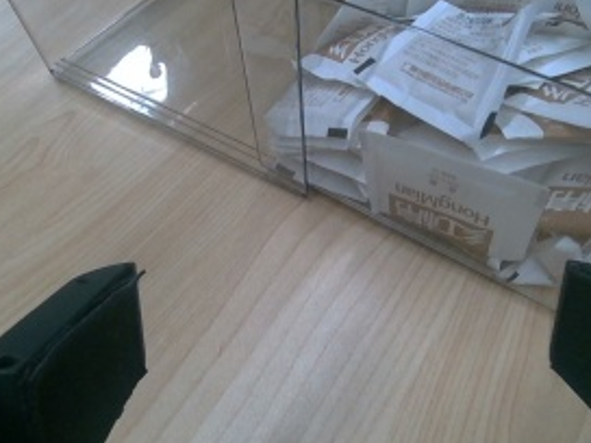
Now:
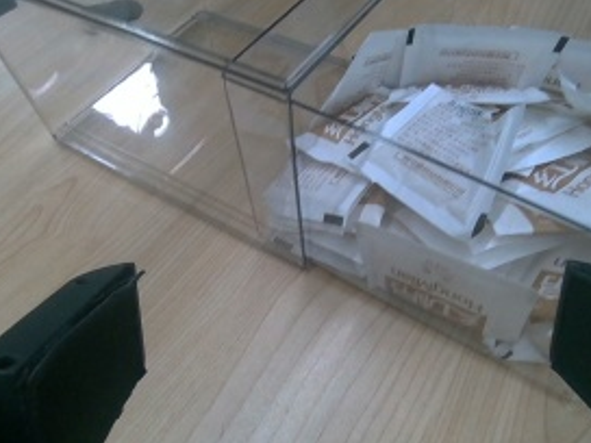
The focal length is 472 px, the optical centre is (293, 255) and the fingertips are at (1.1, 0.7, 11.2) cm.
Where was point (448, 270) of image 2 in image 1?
[455, 178]
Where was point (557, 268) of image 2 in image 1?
[565, 182]
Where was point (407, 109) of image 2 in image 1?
[414, 25]
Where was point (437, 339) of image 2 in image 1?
[441, 265]
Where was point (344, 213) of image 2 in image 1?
[348, 126]
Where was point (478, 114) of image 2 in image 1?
[488, 22]
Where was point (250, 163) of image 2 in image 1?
[255, 88]
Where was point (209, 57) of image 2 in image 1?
out of view
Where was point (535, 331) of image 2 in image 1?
[542, 249]
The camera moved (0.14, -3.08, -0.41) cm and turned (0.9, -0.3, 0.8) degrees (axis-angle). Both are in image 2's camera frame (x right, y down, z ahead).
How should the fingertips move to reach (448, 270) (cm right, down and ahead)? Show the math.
Match in image 1: (455, 178)
Lens distortion: small
With the camera's turn undone = (455, 178) rotated by (-0.9, 0.3, -0.8) degrees = (456, 183)
Disparity in y = 183 - 270 = -87 px
Pixels from centre = 183 - 255 = -72 px
Depth = (focal length * move down - pixels from centre * move ahead) / disparity = (472 * (-3.08) - (-72) * (-0.41)) / (-87) = (-1453.76 - 29.52) / (-87) = -1483.28 / (-87) = 17.0 cm
Right of the camera = (x - centre x) * depth / focal length = (448 - 293) * 17.0 / 472 = 5.6 cm
Down from the camera = (y - centre y) * depth / focal length = (270 - 255) * 17.0 / 472 = 0.5 cm
From the fingertips = (right, down, depth) - fingertips = (5.6, 0.5, 17.0) - (1.1, 0.7, 11.2) = (4.5, -0.2, 5.8) cm
Is that point where the fingertips would close? no
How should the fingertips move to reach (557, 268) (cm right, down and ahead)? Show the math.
Match in image 1: (565, 182)
Lens distortion: small
With the camera's turn undone = (565, 182) rotated by (-0.9, 0.3, -0.8) degrees = (567, 186)
Disparity in y = 186 - 268 = -82 px
Pixels from centre = 186 - 255 = -69 px
Depth = (focal length * move down - pixels from centre * move ahead) / disparity = (472 * (-3.08) - (-69) * (-0.41)) / (-82) = (-1453.76 - 28.29) / (-82) = -1482.05 / (-82) = 18.1 cm
Right of the camera = (x - centre x) * depth / focal length = (557 - 293) * 18.1 / 472 = 10.1 cm
Down from the camera = (y - centre y) * depth / focal length = (268 - 255) * 18.1 / 472 = 0.5 cm
From the fingertips = (right, down, depth) - fingertips = (10.1, 0.5, 18.1) - (1.1, 0.7, 11.2) = (9.0, -0.2, 6.9) cm
Is that point where the fingertips would close? no
